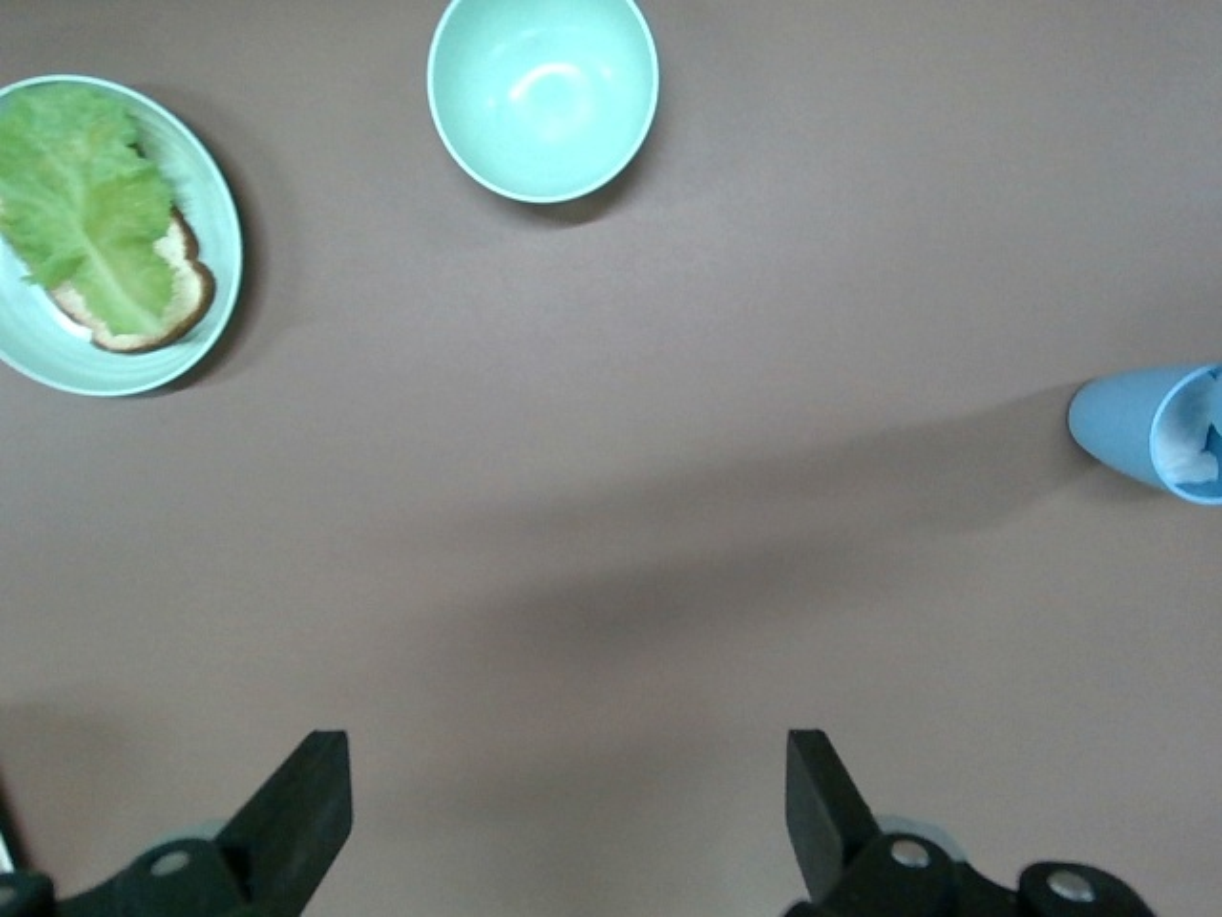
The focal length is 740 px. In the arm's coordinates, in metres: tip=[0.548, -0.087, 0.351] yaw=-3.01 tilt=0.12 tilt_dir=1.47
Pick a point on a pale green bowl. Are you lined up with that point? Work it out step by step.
Pale green bowl: at (541, 85)
Where the gripper would land: (615, 453)
Error right in the image ≈ -0.041 m
Error up in the image ≈ 0.236 m
Image right, in the arm's axes = (cos(yaw), sin(yaw)) = (cos(-3.01), sin(-3.01)) = (-0.991, -0.131)
Image up, in the arm's axes = (-sin(yaw), cos(yaw)) = (0.131, -0.991)
Move = error right × image right + error up × image up = -0.041 × (-0.991, -0.131) + 0.236 × (0.131, -0.991) = (0.072, -0.229) m
New position = tip + move = (0.548, -0.087) + (0.072, -0.229) = (0.620, -0.316) m
Distance to move = √(0.072² + (-0.229)²) = 0.240 m
Lined up (within 0.02 m)? 0.240 ≥ 0.02, so no
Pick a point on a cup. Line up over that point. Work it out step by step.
Cup: at (1127, 415)
Where the gripper would land: (615, 453)
Error right in the image ≈ 0.304 m
Error up in the image ≈ 0.030 m
Image right, in the arm's axes = (cos(yaw), sin(yaw)) = (cos(-3.01), sin(-3.01)) = (-0.991, -0.131)
Image up, in the arm's axes = (-sin(yaw), cos(yaw)) = (0.131, -0.991)
Move = error right × image right + error up × image up = 0.304 × (-0.991, -0.131) + 0.030 × (0.131, -0.991) = (-0.297, -0.070) m
New position = tip + move = (0.548, -0.087) + (-0.297, -0.070) = (0.251, -0.157) m
Distance to move = √((-0.297)² + (-0.070)²) = 0.305 m
Lined up before the move (within 0.02 m)? 0.305 ≥ 0.02, so no
